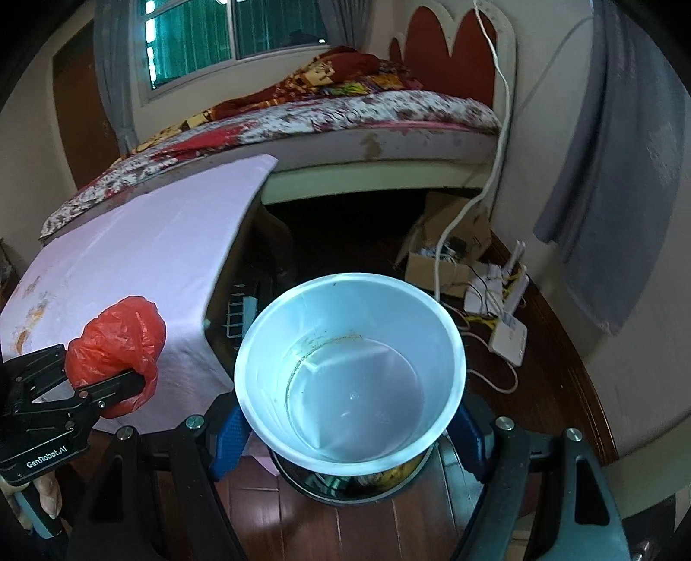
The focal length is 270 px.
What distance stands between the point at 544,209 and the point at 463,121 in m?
0.39

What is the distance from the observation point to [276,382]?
11.4 cm

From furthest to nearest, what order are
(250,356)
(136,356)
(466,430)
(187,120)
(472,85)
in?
1. (187,120)
2. (472,85)
3. (136,356)
4. (250,356)
5. (466,430)

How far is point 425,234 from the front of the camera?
0.93 meters

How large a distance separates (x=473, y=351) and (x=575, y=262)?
0.37 m

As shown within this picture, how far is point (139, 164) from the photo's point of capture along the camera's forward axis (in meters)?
0.56

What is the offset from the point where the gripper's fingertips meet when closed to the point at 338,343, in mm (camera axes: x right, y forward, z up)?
(-6, 10, 12)

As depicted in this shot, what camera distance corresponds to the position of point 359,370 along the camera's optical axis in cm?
13.4

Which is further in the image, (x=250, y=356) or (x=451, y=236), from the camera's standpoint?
(x=451, y=236)

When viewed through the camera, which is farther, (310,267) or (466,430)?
(310,267)

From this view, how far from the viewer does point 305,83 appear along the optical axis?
110.4 centimetres

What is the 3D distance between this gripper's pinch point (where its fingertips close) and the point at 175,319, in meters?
0.19

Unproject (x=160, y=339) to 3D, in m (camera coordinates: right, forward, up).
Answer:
(-0.126, 0.146, -0.028)

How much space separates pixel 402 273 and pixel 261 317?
0.81m

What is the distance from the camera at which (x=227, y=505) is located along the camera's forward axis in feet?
1.36

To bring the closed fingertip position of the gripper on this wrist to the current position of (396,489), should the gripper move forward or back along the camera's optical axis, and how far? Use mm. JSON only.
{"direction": "forward", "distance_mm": 131}

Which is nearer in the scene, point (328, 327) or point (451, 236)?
point (328, 327)

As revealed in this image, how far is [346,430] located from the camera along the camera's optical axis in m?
0.12

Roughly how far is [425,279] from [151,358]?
2.475ft

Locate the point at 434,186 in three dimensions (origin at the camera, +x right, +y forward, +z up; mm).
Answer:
(281, 780, 362)

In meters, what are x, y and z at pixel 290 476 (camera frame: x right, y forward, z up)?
(-0.074, 0.280, -0.229)

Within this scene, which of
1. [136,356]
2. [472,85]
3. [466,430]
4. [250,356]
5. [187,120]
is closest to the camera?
[466,430]

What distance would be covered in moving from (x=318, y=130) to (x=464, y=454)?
0.73 metres

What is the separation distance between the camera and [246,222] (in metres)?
0.35

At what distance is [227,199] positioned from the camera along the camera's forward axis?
39.8 centimetres

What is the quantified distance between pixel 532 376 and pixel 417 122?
0.79 m

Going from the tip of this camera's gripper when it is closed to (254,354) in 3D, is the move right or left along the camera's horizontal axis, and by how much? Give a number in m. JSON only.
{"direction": "left", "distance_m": 0.039}
